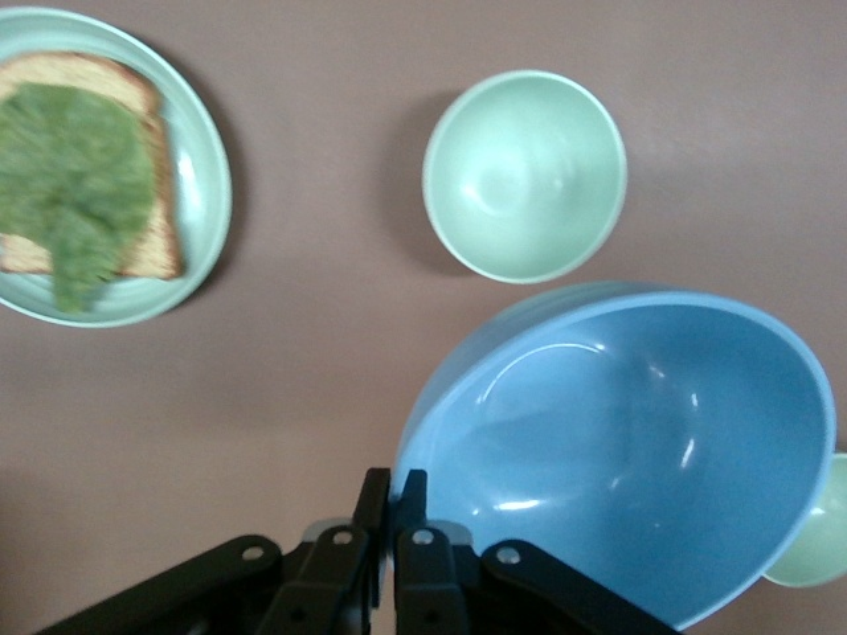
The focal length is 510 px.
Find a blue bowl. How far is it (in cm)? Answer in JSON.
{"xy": [639, 430], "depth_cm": 19.5}
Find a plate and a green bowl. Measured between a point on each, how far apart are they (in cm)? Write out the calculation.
Plate: at (130, 300), depth ≈ 36.9 cm
Green bowl: at (524, 164), depth ≈ 37.5 cm
Difference in the image plane ≈ 30.3 cm
Depth difference = 37.5 - 36.9 = 0.6 cm
Straight-line distance = √(difference in the image plane² + depth difference²) = √(30.3² + 0.6²) = 30.3 cm
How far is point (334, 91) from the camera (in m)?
0.357
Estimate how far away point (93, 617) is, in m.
0.090
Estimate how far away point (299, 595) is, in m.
0.090
